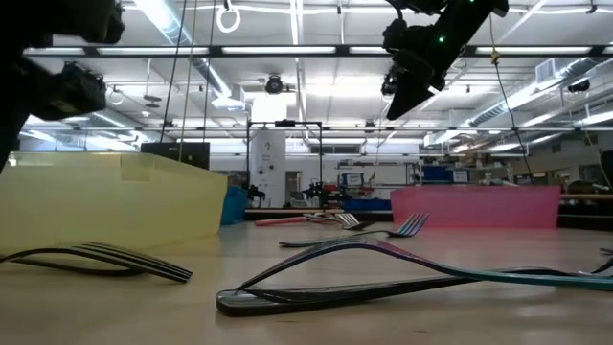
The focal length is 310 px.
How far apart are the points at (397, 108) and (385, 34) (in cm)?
11.3
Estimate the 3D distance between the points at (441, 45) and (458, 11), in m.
0.05
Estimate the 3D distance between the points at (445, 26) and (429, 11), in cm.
5.2
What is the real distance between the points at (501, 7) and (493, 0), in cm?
1.4
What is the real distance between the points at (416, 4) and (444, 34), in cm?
6.8
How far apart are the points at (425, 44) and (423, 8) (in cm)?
5.5
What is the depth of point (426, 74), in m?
0.40
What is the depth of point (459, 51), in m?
0.46
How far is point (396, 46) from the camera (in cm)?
48.2
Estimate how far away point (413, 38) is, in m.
0.47
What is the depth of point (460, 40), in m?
0.44
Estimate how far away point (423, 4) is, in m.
0.46
